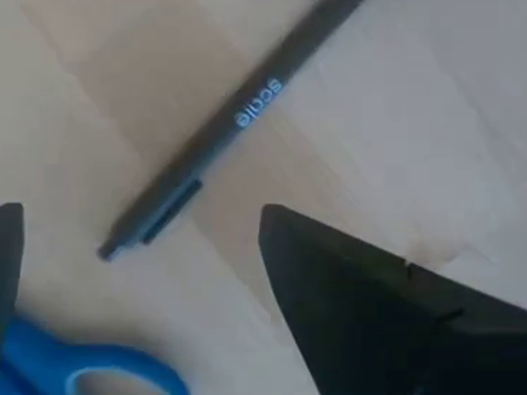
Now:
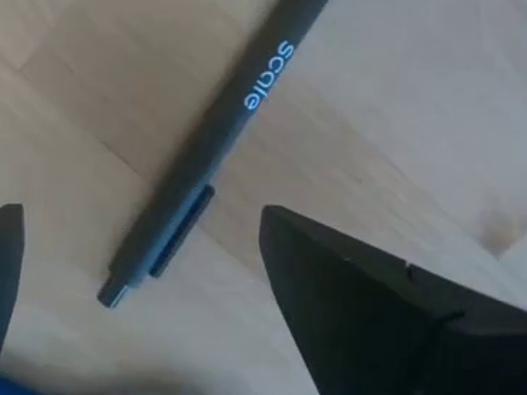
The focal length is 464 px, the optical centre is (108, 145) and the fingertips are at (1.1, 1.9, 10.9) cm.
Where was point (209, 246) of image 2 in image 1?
[191, 228]
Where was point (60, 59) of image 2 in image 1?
[104, 64]
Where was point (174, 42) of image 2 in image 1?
[192, 64]
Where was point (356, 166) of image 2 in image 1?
[318, 187]
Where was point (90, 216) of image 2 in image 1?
[102, 188]
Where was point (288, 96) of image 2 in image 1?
[273, 125]
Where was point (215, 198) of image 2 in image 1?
[201, 191]
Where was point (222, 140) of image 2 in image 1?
[214, 145]
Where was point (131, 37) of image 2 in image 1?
[161, 56]
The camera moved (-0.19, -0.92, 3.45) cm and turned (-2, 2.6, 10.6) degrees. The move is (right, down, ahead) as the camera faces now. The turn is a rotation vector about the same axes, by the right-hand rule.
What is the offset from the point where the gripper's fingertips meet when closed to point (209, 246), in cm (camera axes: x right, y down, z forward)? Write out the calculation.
In image 1: (191, 228)
Lens distortion: small
With the camera's turn undone = (191, 228) rotated by (2, -2.6, -10.6) degrees = (181, 196)
Parallax in y = 196 − 246 = -50 px
Pixels from centre = 196 − 145 = 51 px
Depth = (focal length × move down − pixels from centre × move ahead) ÷ parallax = (464 × (-0.92) − 51 × 3.45) ÷ (-50) = (-426.88 − 175.95) ÷ (-50) = -602.83 ÷ (-50) = 12.1 cm
Right of the camera = (x − centre x) × depth ÷ focal length = (209 − 108) × 12.1 ÷ 464 = 2.6 cm
Down from the camera = (y − centre y) × depth ÷ focal length = (246 − 145) × 12.1 ÷ 464 = 2.6 cm
From the fingertips = (right, down, depth) − fingertips = (2.6, 2.6, 12.1) − (1.1, 1.9, 10.9) = (1.5, 0.7, 1.2) cm
Would closing now pinch that exact spot? maybe
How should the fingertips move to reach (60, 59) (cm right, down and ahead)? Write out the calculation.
In image 1: (104, 64)
Lens distortion: small, but the parallax is too slight for a reliable depth
Estimated depth ≈ 12.1 cm
Right of the camera = (x − centre x) × depth ÷ focal length = (60 − 108) × 12.1 ÷ 464 = -1.3 cm
Down from the camera = (y − centre y) × depth ÷ focal length = (59 − 145) × 12.1 ÷ 464 = -2.2 cm
From the fingertips = (right, down, depth) − fingertips = (-1.3, -2.2, 12.1) − (1.1, 1.9, 10.9) = (-2.4, -4.1, 1.2) cm
Would closing now pinch that exact spot? no
